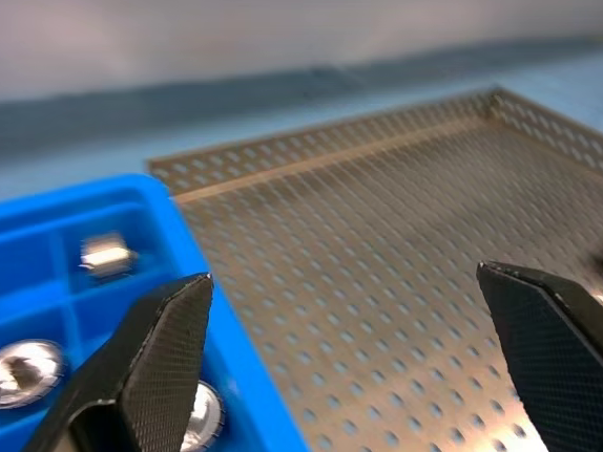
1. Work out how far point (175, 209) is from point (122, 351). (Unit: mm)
Roughly 197 millimetres
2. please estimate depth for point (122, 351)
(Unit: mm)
Roughly 68 millimetres
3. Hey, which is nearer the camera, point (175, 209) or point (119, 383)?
Point (119, 383)
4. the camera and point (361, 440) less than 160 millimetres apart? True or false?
False
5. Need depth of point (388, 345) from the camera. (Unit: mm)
Roughly 251 millimetres
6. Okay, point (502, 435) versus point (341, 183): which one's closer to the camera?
Point (502, 435)
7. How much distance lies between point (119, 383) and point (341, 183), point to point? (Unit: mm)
Roughly 338 millimetres
